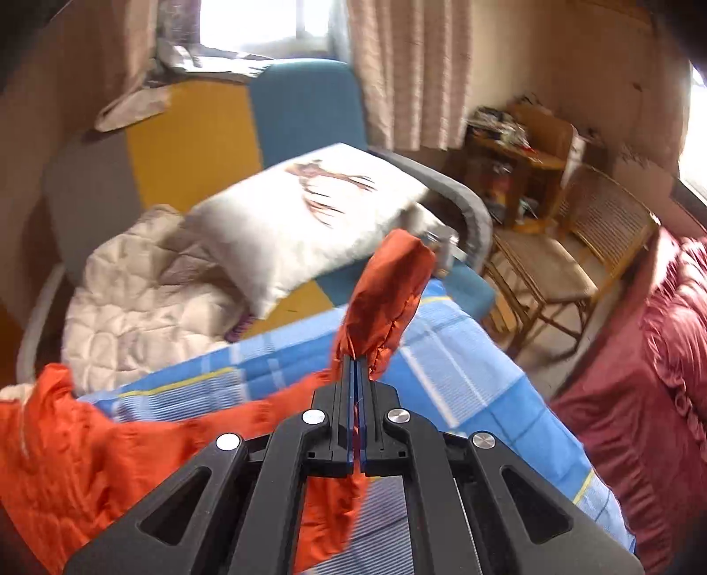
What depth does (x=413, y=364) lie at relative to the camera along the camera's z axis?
26.8cm

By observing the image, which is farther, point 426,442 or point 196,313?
point 196,313

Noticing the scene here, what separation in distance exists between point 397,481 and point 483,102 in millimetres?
1767

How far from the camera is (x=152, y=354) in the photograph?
360 mm

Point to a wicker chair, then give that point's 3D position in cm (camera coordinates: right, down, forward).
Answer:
[543, 264], at (58.7, -8.9, 68.2)

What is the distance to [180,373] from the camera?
0.253 m

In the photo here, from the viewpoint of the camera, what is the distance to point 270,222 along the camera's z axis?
18.25 inches

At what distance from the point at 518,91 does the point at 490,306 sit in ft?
5.352

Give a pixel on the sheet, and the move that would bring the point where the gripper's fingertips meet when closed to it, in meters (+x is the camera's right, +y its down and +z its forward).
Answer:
(464, 367), offset (0.117, 0.042, 0.133)

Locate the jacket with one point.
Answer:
[89, 447]

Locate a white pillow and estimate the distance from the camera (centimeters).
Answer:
(309, 221), 48.1 centimeters

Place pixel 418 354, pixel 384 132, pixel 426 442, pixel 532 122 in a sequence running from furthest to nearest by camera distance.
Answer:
pixel 532 122 → pixel 384 132 → pixel 418 354 → pixel 426 442

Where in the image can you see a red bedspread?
[641, 376]

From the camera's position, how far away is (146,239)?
19.76 inches

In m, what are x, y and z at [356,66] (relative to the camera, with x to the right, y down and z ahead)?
(0.011, -0.771, 0.682)

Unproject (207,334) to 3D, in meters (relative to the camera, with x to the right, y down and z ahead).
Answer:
(-0.248, 0.070, 0.413)

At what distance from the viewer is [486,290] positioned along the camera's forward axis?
599 mm

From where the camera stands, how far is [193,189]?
2.059 ft

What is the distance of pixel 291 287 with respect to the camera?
45.7 centimetres

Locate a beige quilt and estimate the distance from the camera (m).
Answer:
(146, 292), 0.505 m

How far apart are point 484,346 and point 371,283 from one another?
0.734 feet

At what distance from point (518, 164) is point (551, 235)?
41.9cm

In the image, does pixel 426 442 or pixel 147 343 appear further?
pixel 147 343
